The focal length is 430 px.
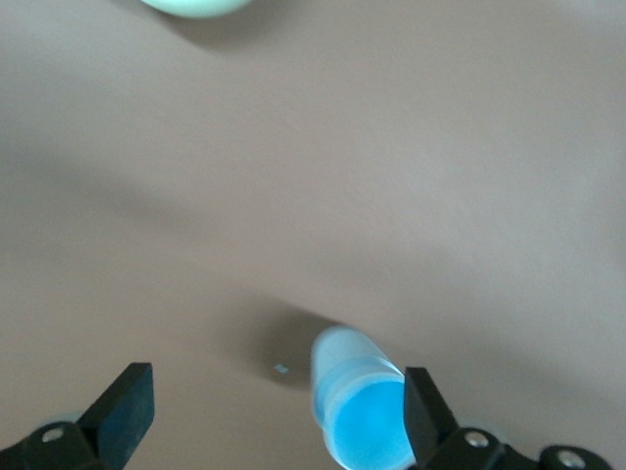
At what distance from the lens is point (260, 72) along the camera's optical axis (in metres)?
0.352

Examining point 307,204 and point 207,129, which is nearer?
point 207,129

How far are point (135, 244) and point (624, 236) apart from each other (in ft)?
1.523

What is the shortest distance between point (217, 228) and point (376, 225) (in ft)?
0.472

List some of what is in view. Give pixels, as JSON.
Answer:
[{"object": "cup", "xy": [363, 423]}]

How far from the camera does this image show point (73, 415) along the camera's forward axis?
391 mm

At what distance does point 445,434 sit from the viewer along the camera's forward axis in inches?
4.49

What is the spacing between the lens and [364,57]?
0.359 metres

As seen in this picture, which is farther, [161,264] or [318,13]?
[161,264]

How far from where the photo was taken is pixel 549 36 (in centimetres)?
37.2

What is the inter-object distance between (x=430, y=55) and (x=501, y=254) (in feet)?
0.643

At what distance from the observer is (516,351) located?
1.429ft

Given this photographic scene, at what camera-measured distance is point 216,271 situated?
0.384m

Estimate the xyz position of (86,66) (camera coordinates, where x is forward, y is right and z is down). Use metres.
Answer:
(0.337, -0.183, -0.136)

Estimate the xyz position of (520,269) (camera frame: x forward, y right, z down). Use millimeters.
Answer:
(416, 202, 33)

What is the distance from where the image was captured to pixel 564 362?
1.459 ft

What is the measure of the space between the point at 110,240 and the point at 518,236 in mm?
375
